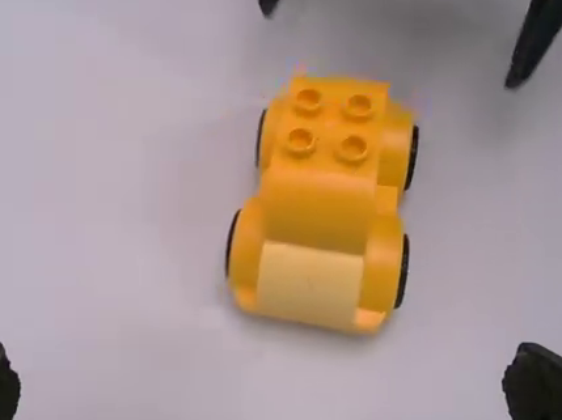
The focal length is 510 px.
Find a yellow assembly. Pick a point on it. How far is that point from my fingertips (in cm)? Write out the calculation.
Where the fingertips would meet: at (257, 372), depth ≈ 9.5 cm
Yellow assembly: at (317, 246), depth ≈ 15.9 cm
Ahead = object depth - fingertip depth = 15.9 - 9.5 = 6.4 cm
Right of the fingertips ≈ 1.9 cm
Down from the fingertips ≈ -1.6 cm
Distance = √(ahead² + right² + down²) = √(6.4² + 1.9² + (-1.6)²) = 6.9 cm
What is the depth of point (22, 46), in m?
0.27
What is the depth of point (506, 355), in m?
0.17
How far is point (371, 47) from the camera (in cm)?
25.1
